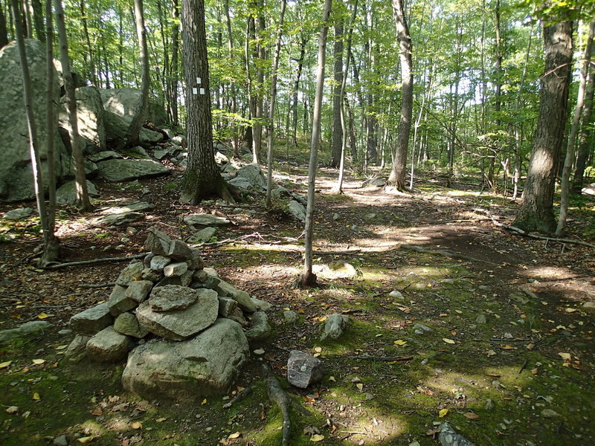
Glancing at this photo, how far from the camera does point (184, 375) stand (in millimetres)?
2838

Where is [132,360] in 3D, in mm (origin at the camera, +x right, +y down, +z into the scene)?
(-1543, 1292, 2953)

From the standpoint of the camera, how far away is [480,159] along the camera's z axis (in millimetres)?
12664

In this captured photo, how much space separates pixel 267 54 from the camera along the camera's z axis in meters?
17.5

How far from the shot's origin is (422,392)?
2916mm

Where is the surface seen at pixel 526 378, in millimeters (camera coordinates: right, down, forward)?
(2256, 1532, 3100)

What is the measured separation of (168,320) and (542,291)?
18.3 feet

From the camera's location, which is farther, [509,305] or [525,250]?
[525,250]

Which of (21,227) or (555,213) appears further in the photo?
(555,213)

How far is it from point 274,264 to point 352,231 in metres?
3.36

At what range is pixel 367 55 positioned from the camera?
22531 mm

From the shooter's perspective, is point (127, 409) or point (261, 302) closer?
point (127, 409)

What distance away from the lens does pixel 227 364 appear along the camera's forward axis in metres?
2.97

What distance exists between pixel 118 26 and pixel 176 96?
7968 millimetres

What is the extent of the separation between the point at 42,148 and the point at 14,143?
58cm

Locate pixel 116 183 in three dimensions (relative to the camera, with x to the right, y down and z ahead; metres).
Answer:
(-5.25, -1.13, 9.14)

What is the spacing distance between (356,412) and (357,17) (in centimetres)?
1285

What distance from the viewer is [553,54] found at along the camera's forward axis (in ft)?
23.5

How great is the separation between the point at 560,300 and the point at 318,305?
12.1 feet

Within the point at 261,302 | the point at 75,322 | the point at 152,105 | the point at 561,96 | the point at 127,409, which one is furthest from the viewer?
the point at 152,105

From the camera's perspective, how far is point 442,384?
3.01m

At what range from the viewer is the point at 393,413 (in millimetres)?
2668

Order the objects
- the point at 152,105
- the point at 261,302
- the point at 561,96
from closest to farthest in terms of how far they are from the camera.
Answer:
1. the point at 261,302
2. the point at 561,96
3. the point at 152,105
